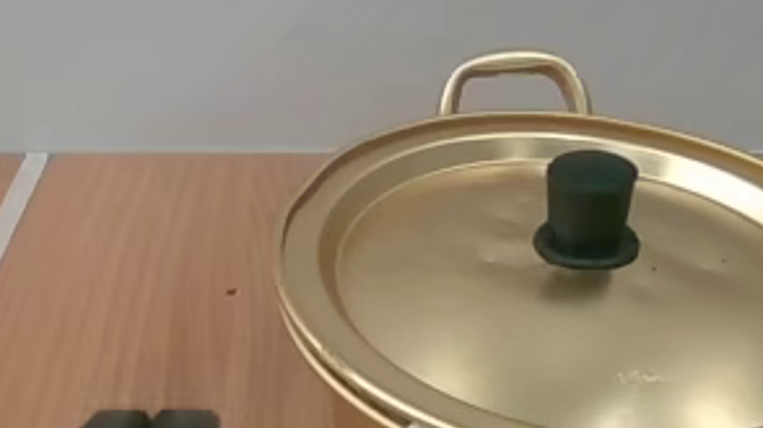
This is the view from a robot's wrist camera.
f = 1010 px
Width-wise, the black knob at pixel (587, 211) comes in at 2.1 cm.
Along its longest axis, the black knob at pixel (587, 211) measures 3.1 cm.
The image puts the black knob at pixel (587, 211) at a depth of 26.0 cm.
